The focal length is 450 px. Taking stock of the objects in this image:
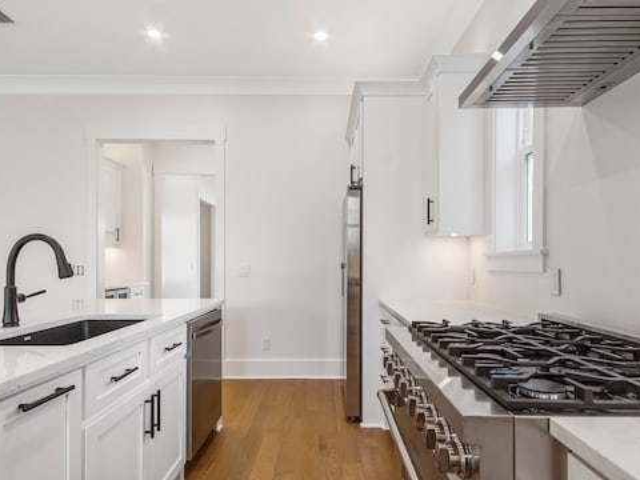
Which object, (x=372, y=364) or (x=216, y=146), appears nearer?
(x=372, y=364)

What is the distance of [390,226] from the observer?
3149 millimetres

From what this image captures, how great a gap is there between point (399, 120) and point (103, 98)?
3017 mm

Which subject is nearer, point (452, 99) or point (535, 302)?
point (535, 302)

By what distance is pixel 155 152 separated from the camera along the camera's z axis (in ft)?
18.5

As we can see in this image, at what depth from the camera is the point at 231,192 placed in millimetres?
4401

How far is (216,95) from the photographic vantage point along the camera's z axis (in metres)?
4.41

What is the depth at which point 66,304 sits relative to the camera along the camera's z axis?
4.37 m

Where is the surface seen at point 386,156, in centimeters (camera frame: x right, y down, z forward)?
(46, -58, 313)

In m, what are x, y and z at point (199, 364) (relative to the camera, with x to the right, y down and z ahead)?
(-0.66, 0.68, 2.49)

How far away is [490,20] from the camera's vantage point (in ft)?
9.03

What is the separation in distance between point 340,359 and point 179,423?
90.5 inches

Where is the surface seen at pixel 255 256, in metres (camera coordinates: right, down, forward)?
(-0.62, 0.16, 4.40)

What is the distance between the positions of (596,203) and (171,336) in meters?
1.85

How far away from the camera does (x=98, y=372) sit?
139 cm

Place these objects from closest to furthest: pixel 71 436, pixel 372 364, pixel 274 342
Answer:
1. pixel 71 436
2. pixel 372 364
3. pixel 274 342

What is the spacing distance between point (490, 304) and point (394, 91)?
1.55 meters

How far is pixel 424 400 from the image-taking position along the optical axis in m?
1.08

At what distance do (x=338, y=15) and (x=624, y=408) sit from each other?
10.1 feet

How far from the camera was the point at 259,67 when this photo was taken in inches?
160

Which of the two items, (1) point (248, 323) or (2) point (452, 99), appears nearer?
(2) point (452, 99)

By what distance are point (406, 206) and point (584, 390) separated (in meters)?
2.47

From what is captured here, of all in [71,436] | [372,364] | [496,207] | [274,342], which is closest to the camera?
[71,436]
